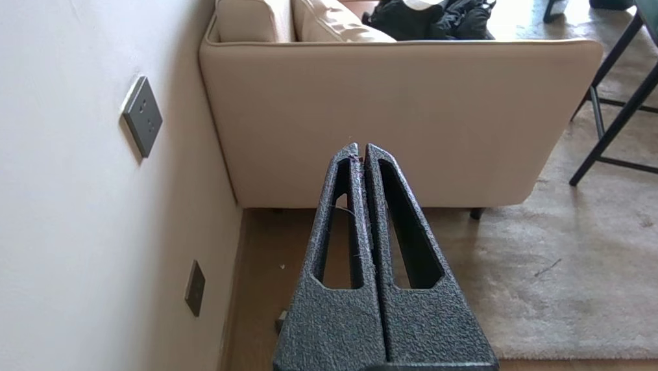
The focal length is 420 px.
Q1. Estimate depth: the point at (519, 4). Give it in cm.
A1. about 235.4 cm

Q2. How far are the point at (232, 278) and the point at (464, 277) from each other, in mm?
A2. about 665 mm

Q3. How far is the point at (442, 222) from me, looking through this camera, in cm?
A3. about 136.6 cm

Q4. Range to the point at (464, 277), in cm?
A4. about 124.1 cm

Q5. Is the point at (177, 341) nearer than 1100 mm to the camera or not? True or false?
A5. true

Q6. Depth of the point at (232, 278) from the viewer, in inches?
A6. about 45.7 in

